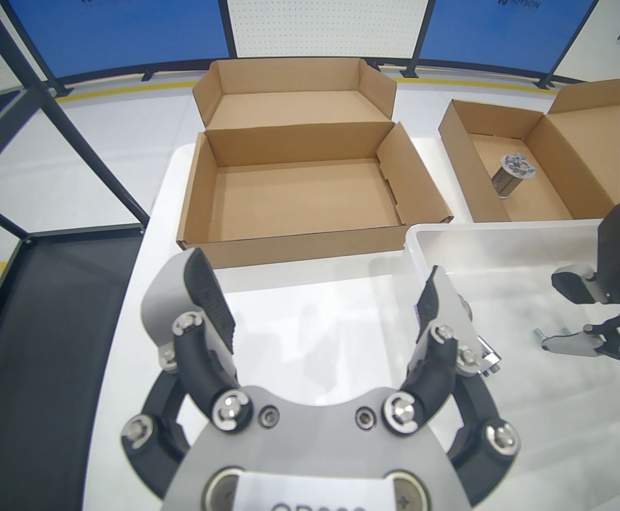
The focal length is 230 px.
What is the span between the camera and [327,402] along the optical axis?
0.24 metres

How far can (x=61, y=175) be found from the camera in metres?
1.12

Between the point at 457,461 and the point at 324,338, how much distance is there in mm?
213

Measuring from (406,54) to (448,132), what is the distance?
5.878ft

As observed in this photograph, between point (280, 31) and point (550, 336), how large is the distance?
1.94 m

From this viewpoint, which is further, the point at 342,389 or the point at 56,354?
the point at 56,354

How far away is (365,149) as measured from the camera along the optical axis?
0.41 meters

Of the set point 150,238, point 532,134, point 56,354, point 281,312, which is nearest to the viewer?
point 281,312

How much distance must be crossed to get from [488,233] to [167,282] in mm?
305

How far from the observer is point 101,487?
0.20 m

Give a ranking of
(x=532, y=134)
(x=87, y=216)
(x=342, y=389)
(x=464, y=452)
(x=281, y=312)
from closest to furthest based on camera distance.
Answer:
1. (x=464, y=452)
2. (x=342, y=389)
3. (x=281, y=312)
4. (x=532, y=134)
5. (x=87, y=216)

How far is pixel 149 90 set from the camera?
1491 millimetres

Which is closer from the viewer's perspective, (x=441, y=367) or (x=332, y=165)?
(x=441, y=367)

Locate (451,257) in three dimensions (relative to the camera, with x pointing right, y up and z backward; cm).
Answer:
(18.2, 0.1, -28.7)

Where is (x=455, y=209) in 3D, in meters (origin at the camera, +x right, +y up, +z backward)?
(0.245, 0.080, -0.375)

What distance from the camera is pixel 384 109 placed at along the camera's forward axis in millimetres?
394

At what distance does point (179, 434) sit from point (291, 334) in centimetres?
20.2

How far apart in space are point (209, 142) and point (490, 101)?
2172 mm

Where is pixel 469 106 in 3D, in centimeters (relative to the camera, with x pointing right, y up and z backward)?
(32.3, 30.3, -43.9)

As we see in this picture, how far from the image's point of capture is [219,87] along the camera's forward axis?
0.43 m

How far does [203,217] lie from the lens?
31.1 cm

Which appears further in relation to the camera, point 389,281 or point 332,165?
point 332,165

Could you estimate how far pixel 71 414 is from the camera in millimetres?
321
